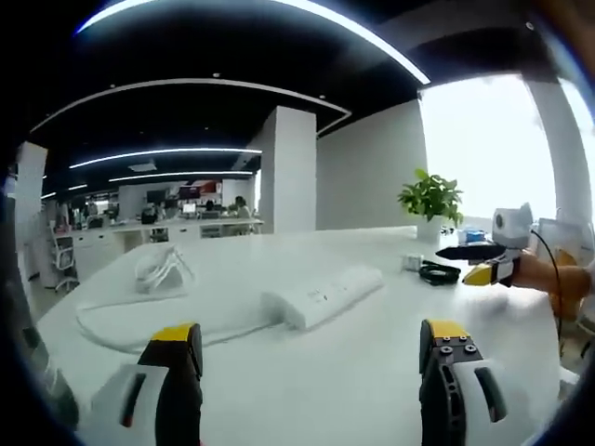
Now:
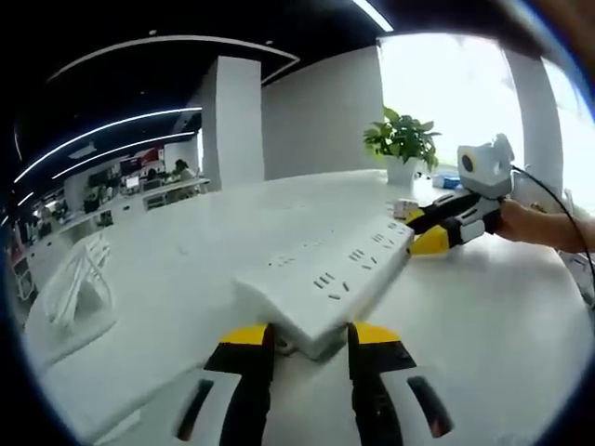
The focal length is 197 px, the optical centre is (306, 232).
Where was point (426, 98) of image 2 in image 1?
[464, 151]
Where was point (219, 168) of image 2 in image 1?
[274, 212]
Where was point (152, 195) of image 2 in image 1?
[209, 225]
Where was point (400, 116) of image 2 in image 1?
[429, 176]
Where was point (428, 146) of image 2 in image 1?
[452, 203]
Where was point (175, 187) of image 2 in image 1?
[231, 222]
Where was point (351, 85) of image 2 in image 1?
[397, 140]
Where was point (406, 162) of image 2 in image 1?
[430, 220]
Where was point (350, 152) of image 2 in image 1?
[396, 207]
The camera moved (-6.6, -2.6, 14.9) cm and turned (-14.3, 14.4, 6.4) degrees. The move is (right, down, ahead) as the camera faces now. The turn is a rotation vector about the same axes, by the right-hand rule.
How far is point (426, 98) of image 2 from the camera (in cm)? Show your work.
Same point in image 1: (464, 151)
Lens distortion: too large to triangulate
Depth ≈ 150.2 cm
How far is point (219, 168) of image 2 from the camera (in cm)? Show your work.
Same point in image 1: (274, 212)
Lens distortion: too large to triangulate
Depth ≈ 234.8 cm
